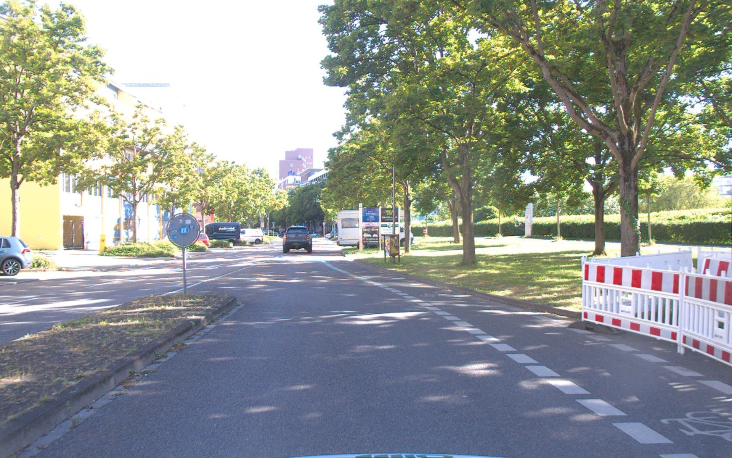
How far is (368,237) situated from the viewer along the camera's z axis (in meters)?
41.6

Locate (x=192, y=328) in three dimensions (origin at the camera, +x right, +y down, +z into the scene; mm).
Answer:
(-2606, 1427, 8940)

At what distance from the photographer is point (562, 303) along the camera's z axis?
12540 millimetres

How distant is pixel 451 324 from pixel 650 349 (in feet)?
10.2

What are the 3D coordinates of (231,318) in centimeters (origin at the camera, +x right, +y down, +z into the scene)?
(-246, 155, 1078)

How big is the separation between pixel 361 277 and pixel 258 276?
11.7 feet

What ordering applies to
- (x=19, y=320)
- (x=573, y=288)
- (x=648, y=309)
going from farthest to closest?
1. (x=573, y=288)
2. (x=19, y=320)
3. (x=648, y=309)

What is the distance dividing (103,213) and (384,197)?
1017 inches

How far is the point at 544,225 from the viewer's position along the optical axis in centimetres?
5637

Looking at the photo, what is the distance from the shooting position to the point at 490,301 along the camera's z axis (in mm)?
13958

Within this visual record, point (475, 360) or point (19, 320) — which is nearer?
point (475, 360)

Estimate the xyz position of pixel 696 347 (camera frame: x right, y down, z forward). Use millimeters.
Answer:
(4103, 1466, 7786)

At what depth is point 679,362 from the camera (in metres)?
7.47

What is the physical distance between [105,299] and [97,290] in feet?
11.3

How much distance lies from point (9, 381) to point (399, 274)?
56.7 feet

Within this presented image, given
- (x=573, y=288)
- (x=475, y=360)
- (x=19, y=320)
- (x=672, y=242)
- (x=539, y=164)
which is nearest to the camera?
(x=475, y=360)

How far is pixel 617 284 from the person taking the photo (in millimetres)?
9279

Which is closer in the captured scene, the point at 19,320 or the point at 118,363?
the point at 118,363

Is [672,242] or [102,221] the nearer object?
[672,242]

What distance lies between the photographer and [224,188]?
5991cm

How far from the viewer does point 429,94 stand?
21606mm

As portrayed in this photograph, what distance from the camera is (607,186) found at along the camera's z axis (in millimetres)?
30738

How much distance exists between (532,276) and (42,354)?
14.6 m
